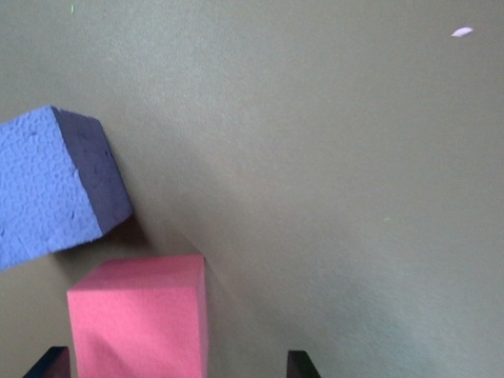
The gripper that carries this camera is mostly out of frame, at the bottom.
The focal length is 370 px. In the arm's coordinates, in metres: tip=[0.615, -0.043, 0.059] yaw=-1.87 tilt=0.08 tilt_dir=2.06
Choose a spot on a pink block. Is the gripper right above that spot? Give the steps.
Pink block: at (138, 318)
Spot straight below the gripper: (179, 364)
Gap right in the image ≈ -0.018 m
Gap up in the image ≈ 0.023 m
Image right, in the arm's axes = (cos(yaw), sin(yaw)) = (cos(-1.87), sin(-1.87)) = (-0.295, -0.956)
Image up, in the arm's axes = (-sin(yaw), cos(yaw)) = (0.956, -0.295)
Move = gap right * image right + gap up * image up = -0.018 * (-0.295, -0.956) + 0.023 * (0.956, -0.295) = (0.027, 0.010) m
Target = tip + move = (0.615, -0.043) + (0.027, 0.010) = (0.642, -0.033) m
Length of the move = sqrt(0.027^2 + 0.010^2) = 0.029 m
Lined up (within 0.02 m)? 0.029 >= 0.02, so no
